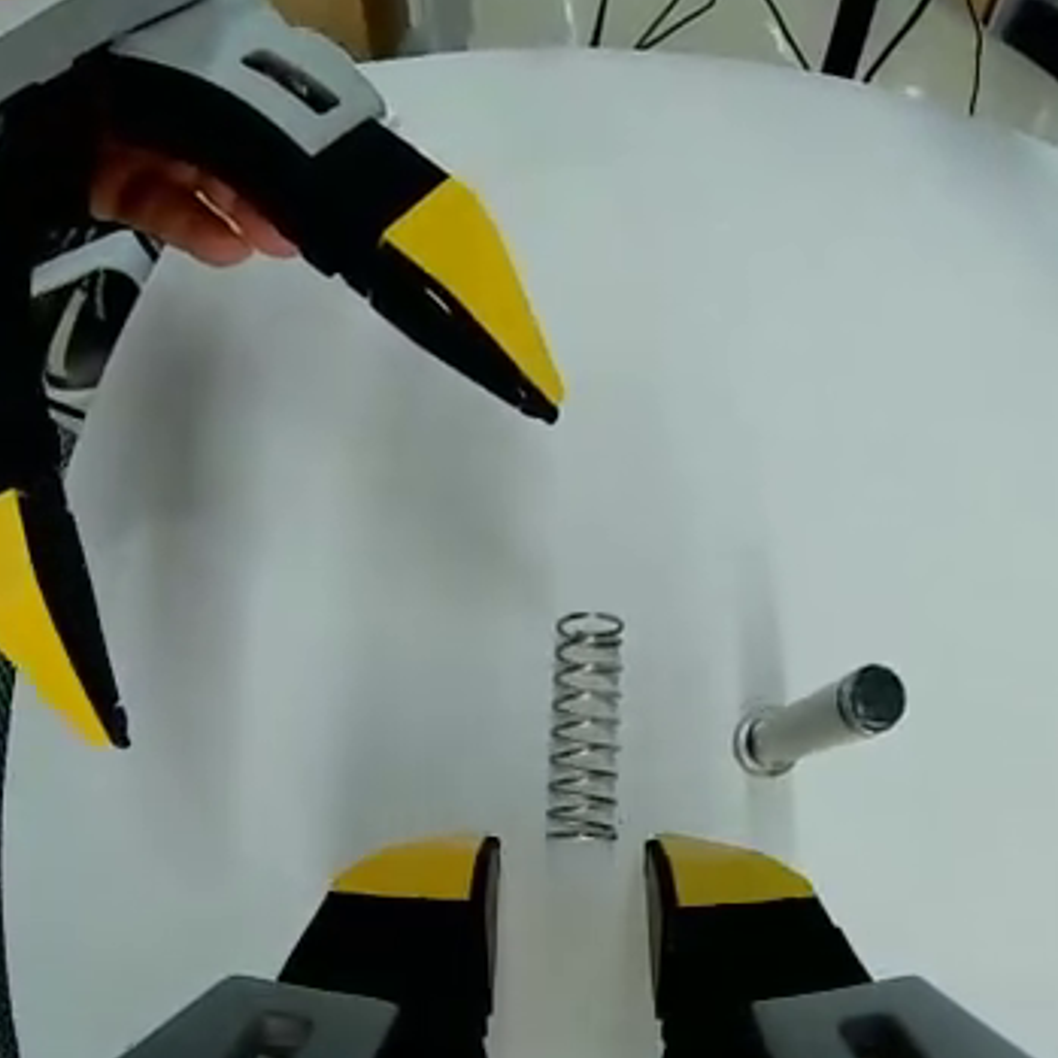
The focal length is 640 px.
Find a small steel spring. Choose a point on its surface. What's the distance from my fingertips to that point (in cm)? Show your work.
Where the fingertips would meet: pixel (562, 882), depth ≈ 12.5 cm
Small steel spring: pixel (583, 726), depth ≈ 15.0 cm
Forward = object depth − fingertip depth = 15.0 − 12.5 = 2.5 cm
Right of the fingertips ≈ 0.5 cm
Down from the fingertips ≈ -2.9 cm
Distance = √(forward² + right² + down²) = √(2.5² + 0.5² + (-2.9)²) = 3.9 cm
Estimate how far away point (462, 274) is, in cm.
10.3
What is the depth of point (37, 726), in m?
0.14
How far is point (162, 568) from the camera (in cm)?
16.5
